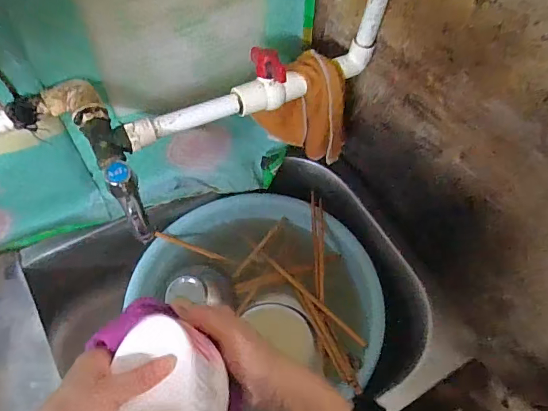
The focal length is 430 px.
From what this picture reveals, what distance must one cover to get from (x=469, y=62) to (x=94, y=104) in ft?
1.20

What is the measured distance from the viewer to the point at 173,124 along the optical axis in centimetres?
42.0

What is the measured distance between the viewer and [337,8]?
20.50 inches

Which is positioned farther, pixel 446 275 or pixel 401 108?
pixel 446 275

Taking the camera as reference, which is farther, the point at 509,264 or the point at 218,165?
the point at 218,165

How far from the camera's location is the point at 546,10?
34.6 cm

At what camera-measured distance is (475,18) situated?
396mm

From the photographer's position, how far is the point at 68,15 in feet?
1.21

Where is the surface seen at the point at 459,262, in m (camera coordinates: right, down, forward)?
(0.249, 0.077, 0.578)

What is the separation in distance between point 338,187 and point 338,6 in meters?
0.24

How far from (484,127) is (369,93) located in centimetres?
16.0

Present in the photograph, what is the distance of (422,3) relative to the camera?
1.395ft

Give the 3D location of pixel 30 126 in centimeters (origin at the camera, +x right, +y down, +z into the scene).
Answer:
(-22.8, -7.4, 40.2)

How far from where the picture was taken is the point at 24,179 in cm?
49.5

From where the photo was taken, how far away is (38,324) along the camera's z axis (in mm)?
510

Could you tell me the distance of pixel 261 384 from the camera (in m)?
0.34

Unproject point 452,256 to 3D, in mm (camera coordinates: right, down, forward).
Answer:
(242, 70, 581)

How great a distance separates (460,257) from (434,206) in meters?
0.08

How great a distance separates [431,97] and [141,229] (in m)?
0.34

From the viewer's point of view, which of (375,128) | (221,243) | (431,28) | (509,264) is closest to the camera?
(431,28)

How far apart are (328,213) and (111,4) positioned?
39.3 centimetres

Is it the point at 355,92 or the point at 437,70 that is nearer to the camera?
the point at 437,70

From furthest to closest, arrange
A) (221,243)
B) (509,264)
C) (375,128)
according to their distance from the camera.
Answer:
(221,243)
(375,128)
(509,264)
